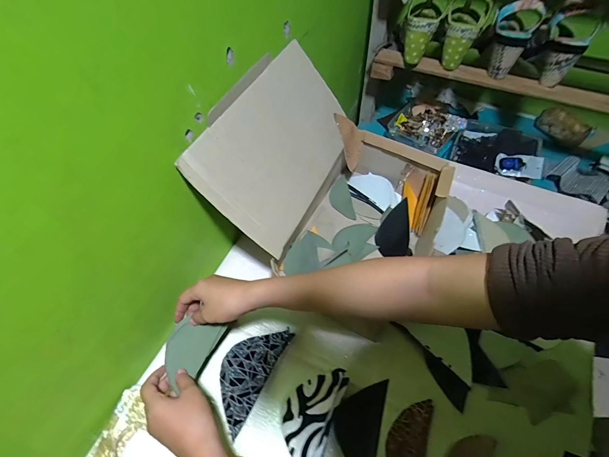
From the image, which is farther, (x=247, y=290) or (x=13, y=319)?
(x=247, y=290)

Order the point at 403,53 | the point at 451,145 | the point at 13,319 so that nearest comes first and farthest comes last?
the point at 13,319, the point at 403,53, the point at 451,145

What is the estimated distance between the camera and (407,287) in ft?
1.07

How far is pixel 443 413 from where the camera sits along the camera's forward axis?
0.45m

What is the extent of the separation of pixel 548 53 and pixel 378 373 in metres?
0.66

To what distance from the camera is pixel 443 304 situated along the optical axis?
312mm

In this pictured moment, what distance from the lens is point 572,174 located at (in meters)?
0.79

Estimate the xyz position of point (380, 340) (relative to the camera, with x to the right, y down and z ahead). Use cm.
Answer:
(12.0, 17.7, 50.6)

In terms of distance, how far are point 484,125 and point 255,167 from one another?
704 millimetres

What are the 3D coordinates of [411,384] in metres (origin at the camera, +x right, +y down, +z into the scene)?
(0.158, 0.229, 0.469)

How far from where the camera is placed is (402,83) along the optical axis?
1003 mm

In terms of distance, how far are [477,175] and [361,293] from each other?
0.46 meters

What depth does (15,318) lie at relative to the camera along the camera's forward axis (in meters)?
0.28

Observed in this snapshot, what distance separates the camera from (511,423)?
446 millimetres

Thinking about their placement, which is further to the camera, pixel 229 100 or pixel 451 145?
pixel 451 145

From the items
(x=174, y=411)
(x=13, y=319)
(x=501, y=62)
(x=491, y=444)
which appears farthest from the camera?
(x=501, y=62)

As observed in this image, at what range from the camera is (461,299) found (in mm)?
303

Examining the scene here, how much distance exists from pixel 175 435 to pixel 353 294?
240mm

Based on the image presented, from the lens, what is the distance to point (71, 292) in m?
0.32

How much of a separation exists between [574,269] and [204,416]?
1.200ft

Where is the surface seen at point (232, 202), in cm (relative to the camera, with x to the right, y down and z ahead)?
(-9.8, -3.6, 43.3)

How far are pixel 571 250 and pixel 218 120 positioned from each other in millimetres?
397

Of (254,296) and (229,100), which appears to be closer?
(254,296)
